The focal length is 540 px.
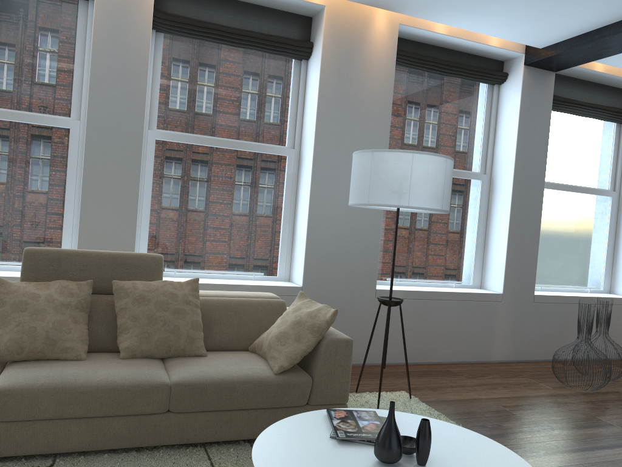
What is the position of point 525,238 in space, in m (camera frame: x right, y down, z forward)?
(2.12, 0.05, 5.32)

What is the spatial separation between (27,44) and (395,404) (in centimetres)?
374

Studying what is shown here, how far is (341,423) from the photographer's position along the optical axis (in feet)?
7.15

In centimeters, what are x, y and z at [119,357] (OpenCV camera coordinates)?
(-106, 68, 298)

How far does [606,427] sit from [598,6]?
3029 mm

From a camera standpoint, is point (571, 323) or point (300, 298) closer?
point (300, 298)

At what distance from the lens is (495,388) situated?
4375mm

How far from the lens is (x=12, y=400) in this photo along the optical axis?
244cm

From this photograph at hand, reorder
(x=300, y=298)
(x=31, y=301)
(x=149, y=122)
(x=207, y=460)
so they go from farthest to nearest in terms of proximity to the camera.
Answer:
1. (x=149, y=122)
2. (x=300, y=298)
3. (x=31, y=301)
4. (x=207, y=460)

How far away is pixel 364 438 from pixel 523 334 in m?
3.83

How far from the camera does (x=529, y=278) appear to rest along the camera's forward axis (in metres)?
5.37

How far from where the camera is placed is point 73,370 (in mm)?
2679

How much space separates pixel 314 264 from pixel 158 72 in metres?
2.01

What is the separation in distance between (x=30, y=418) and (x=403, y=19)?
4088mm

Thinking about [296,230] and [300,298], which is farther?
[296,230]

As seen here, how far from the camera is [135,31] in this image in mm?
3920

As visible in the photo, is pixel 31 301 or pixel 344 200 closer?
pixel 31 301

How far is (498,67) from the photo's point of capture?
214 inches

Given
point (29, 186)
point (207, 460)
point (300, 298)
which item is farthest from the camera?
point (29, 186)

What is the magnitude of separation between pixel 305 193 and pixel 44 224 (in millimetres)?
2053

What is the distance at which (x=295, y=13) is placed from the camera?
4.64 m

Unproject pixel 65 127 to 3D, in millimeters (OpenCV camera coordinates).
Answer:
(-1866, -800, 4090)

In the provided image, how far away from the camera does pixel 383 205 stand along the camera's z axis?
3446 mm
